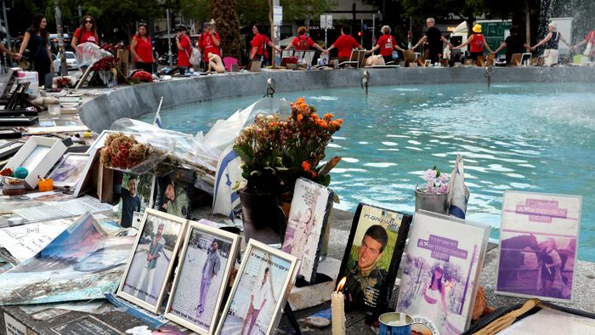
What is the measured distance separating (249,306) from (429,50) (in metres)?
22.1

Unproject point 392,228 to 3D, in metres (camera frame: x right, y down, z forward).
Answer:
(0.39, 0.25, 2.91)

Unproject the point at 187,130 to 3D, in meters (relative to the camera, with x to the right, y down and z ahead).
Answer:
(-2.03, -0.68, 13.05)

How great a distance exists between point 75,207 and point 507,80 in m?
19.5

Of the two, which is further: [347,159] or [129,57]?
[129,57]

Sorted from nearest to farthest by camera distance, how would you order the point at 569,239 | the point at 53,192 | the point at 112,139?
the point at 569,239
the point at 112,139
the point at 53,192

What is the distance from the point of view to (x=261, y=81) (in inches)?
789

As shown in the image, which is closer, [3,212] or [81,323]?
[81,323]

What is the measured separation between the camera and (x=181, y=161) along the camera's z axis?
4340 millimetres

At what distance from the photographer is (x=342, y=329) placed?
2.39 metres

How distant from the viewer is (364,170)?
30.1 ft

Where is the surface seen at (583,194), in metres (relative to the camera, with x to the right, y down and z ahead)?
(3.09, 0.29, 7.65)

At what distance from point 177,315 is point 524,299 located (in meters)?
1.51

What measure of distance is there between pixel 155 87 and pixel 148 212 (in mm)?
13457

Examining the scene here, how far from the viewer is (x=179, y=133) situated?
16.4 feet

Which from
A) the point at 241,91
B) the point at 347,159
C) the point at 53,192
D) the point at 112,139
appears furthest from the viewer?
the point at 241,91

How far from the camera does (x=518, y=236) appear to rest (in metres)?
3.08

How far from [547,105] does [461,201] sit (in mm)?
13281

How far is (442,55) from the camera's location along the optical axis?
29.1 metres

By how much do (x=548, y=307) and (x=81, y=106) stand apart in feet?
30.4

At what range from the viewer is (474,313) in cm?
284

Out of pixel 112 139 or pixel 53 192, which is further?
pixel 53 192

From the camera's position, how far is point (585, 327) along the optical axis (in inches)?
102
